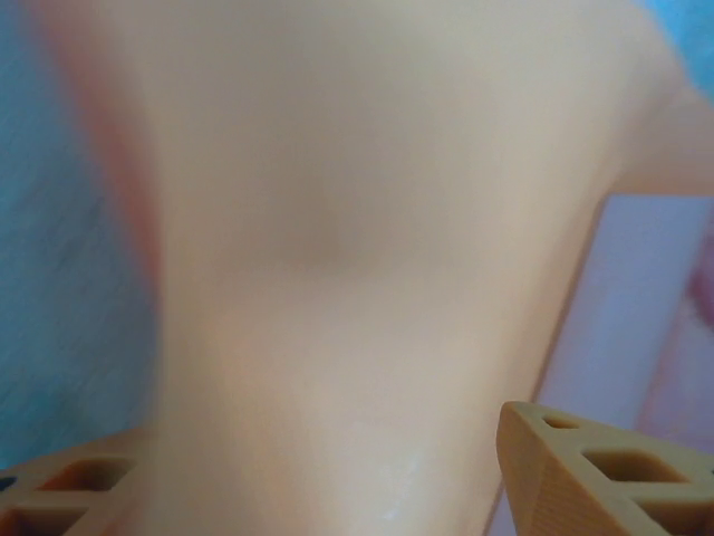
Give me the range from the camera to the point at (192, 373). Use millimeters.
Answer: 103 mm
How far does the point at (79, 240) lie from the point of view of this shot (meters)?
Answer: 0.087 m
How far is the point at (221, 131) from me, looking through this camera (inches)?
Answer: 3.8 in
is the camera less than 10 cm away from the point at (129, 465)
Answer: Yep
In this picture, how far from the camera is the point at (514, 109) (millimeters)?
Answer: 138 mm
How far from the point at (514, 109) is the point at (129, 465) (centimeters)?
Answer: 13.9 cm
